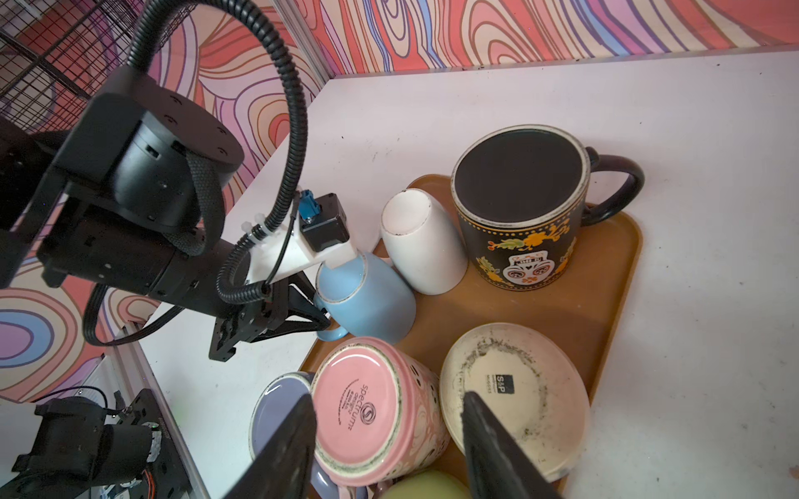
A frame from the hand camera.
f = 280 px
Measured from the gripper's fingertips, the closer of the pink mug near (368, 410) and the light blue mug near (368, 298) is the pink mug.
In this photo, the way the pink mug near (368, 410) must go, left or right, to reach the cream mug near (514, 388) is right.
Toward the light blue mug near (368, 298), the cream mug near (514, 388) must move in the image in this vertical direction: up.
